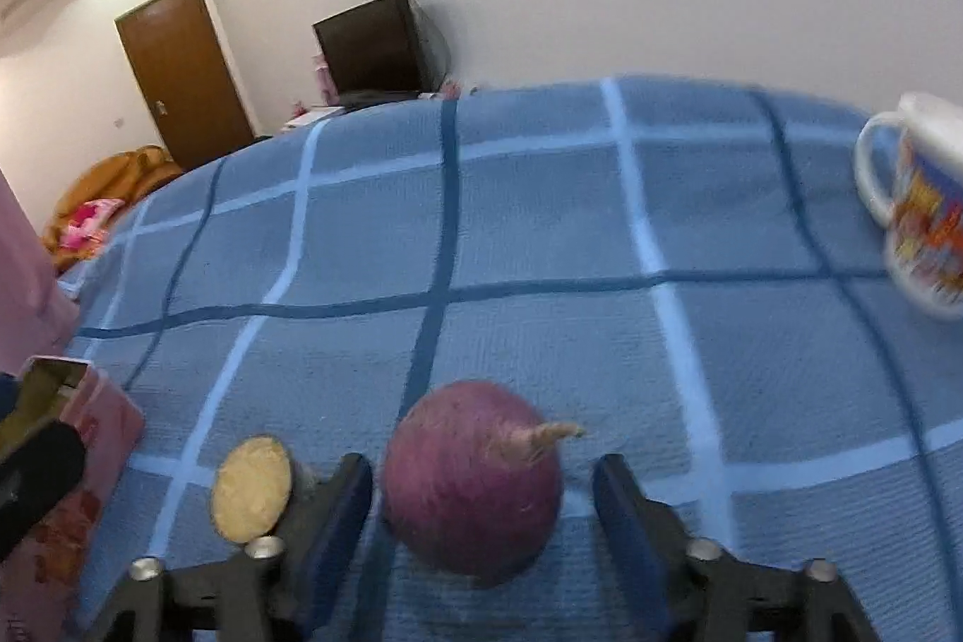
hey, quick one: if someone slid the blue checked cloth at column 661, row 259 over to the purple radish, would it be getting closer to the camera or farther from it? -> closer
On screen, must the blue checked cloth at column 661, row 259 move down or up to reach the purple radish? -> down
From the viewpoint of the camera, is the blue checked cloth at column 661, row 259 to the right or left of the purple radish? -> right
So the gripper opens to 7 centimeters. Is the purple radish too wide for it? Reply YES or NO. -> NO
